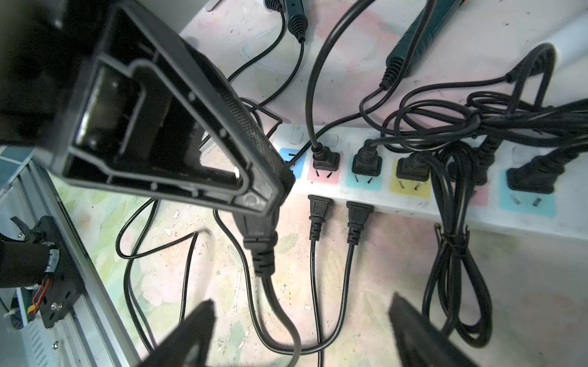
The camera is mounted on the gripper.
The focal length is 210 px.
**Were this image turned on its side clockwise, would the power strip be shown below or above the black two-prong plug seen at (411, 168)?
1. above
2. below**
2. below

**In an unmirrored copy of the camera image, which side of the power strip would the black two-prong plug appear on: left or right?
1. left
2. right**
1. left

